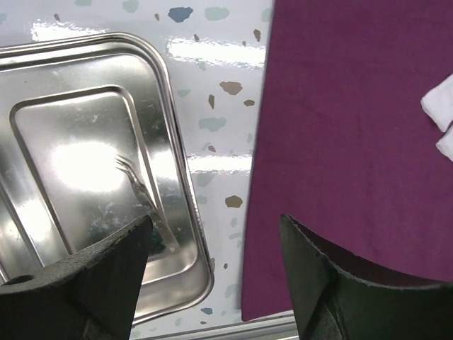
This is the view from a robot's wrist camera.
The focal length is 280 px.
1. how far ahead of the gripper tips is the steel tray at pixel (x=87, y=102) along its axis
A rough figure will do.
4 in
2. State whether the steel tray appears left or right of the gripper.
left
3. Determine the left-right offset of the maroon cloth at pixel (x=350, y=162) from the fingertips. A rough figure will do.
6 in right
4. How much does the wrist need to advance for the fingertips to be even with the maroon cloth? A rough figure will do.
5 in
